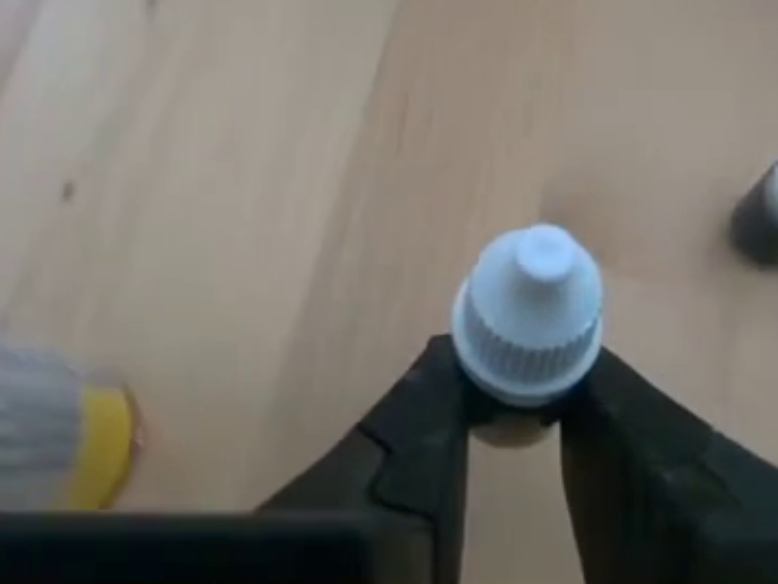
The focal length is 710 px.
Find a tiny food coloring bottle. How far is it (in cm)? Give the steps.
Pixel: (525, 326)
Edge pixels: (455, 334), (599, 334)
Size in the image = 599 − 455 = 144 px
Real size ≈ 1.7 cm
Depth = focal length × real size ÷ size in the image = 710 × 1.7 ÷ 144 = 8.4 cm
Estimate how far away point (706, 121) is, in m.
0.170
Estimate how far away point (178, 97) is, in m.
0.180
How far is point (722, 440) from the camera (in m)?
0.075
